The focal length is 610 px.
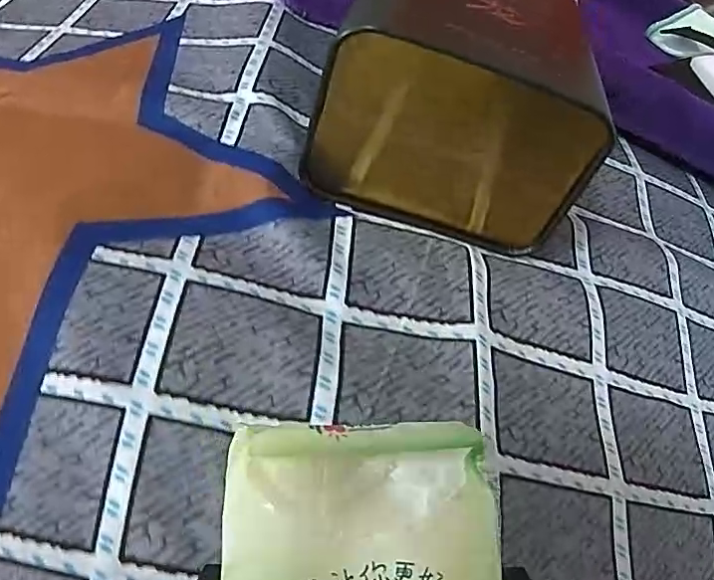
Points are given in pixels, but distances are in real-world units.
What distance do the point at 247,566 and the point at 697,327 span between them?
191 millimetres

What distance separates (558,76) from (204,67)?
127mm

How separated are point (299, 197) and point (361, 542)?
116 mm

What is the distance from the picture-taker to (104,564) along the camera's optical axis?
0.11 m

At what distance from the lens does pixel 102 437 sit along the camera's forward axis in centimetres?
12.5

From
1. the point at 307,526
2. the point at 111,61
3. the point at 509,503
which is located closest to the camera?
the point at 307,526

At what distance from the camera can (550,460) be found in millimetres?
153

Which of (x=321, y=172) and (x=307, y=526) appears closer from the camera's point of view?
(x=307, y=526)

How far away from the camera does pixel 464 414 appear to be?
15.3cm

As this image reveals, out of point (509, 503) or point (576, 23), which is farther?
point (576, 23)

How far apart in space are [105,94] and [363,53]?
0.323ft

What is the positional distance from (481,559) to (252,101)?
16.8cm

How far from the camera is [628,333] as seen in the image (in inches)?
7.59

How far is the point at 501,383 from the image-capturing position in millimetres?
163

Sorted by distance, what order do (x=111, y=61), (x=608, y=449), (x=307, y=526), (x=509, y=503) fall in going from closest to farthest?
(x=307, y=526)
(x=509, y=503)
(x=608, y=449)
(x=111, y=61)

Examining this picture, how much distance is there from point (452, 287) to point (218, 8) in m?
0.17

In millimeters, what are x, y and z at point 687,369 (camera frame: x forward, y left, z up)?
(194, -117, -23)

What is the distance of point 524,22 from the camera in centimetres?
17.4

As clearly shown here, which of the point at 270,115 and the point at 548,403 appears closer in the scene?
the point at 548,403

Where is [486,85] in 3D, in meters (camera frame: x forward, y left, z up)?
(0.154, -0.033, 0.055)

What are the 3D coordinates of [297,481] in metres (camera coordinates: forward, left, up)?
(0.105, 0.011, -0.034)

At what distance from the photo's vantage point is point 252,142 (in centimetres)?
19.6

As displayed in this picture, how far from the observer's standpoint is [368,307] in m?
0.17
